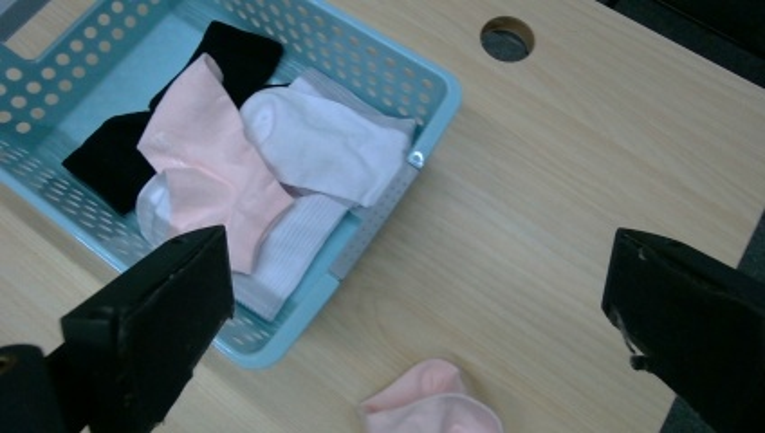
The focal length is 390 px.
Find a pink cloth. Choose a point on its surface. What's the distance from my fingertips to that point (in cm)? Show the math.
Where the fingertips would meet: at (412, 239), depth ≈ 11.2 cm
Pink cloth: at (195, 147), depth ≈ 29.7 cm
Forward = object depth - fingertip depth = 29.7 - 11.2 = 18.5 cm
Right of the fingertips ≈ -15.0 cm
Down from the fingertips ≈ -5.9 cm
Total distance = √(forward² + right² + down²) = √(18.5² + (-15.0)² + (-5.9)²) = 24.5 cm
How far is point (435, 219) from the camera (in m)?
0.310
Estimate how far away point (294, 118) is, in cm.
29.6
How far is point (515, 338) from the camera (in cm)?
28.7
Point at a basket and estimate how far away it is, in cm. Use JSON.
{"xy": [94, 78], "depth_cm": 33.1}
